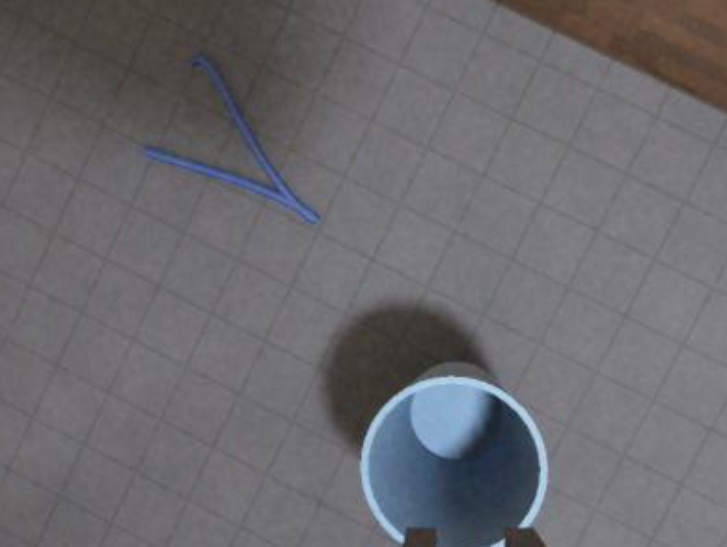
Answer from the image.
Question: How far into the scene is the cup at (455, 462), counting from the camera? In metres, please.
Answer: 0.465

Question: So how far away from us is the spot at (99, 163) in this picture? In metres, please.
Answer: 0.485

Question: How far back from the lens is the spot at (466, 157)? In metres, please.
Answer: 0.461

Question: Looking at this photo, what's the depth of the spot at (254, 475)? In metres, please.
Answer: 0.487

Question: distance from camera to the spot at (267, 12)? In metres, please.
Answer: 0.468

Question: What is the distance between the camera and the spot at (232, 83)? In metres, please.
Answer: 0.473

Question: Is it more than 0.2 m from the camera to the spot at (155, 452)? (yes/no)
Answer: yes

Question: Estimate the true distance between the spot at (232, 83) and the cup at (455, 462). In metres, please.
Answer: 0.234

